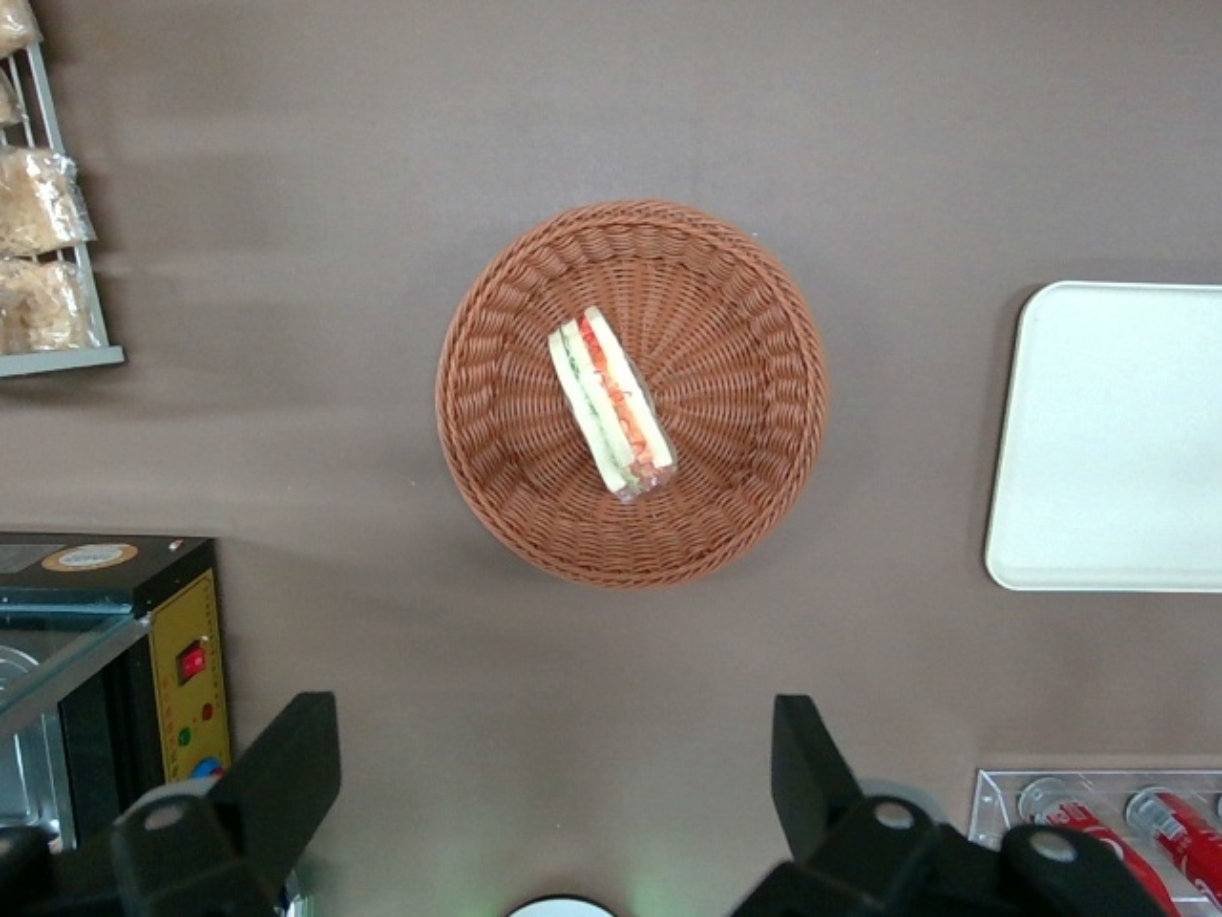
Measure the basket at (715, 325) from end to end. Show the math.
True size ≈ 28.9 cm
Opposite edges: (438, 394), (825, 394)
Size in the image = 825 − 438 = 387 px
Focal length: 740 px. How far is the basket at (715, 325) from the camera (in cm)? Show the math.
Distance = focal length × true size / size in the image = 740 × 28.9 / 387 = 55.3 cm
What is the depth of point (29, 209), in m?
0.52
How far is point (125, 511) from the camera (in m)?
0.62
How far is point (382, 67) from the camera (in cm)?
54.8
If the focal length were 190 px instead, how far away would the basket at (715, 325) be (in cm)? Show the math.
Distance = focal length × true size / size in the image = 190 × 28.9 / 387 = 14.2 cm
